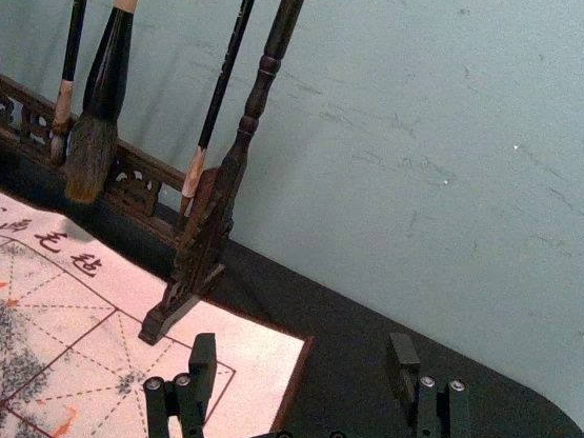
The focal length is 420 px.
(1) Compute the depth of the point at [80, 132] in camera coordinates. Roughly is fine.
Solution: 28 cm
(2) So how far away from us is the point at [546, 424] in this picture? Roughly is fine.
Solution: 38 cm
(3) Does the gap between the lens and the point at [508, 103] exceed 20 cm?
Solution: Yep
